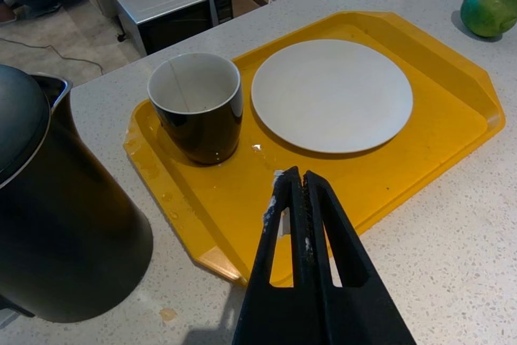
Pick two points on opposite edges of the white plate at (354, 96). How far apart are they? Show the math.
True span ~ 20.6 cm
Endpoints: (251, 96), (412, 96)
Apparent span = 412 - 251 = 161 px
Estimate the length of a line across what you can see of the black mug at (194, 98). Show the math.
True span ~ 11.5 cm
Endpoints: (190, 53), (201, 163)
Apparent span = sqrt((201 - 190)**2 + (163 - 53)**2) = 111 px
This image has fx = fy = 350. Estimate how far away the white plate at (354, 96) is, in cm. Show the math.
Distance from the camera = focal length * true span / apparent span = 350 * 20.6 / 161 = 44.8 cm
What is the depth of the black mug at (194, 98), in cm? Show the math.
Distance from the camera = focal length * true span / apparent span = 350 * 11.5 / 111 = 36.3 cm
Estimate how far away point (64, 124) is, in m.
0.22
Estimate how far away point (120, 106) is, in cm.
45.7
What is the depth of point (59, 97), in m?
0.22
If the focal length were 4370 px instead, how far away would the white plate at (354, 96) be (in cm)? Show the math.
Distance from the camera = focal length * true span / apparent span = 4370 * 20.6 / 161 = 559.1 cm
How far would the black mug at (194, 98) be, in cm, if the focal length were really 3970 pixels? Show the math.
Distance from the camera = focal length * true span / apparent span = 3970 * 11.5 / 111 = 411.3 cm
